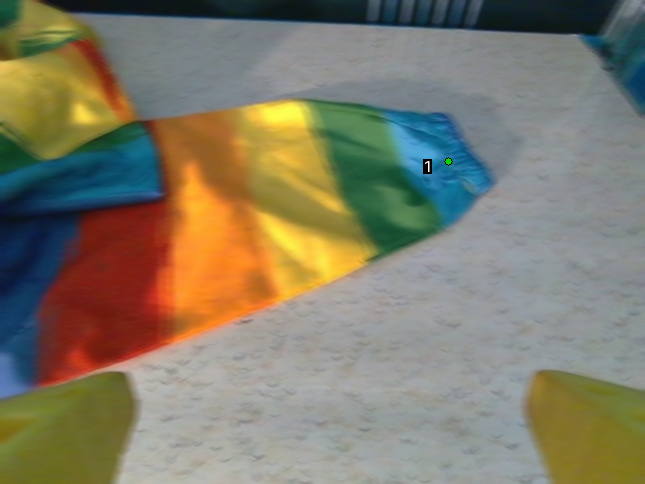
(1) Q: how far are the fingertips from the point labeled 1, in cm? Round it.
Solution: roughly 22 cm
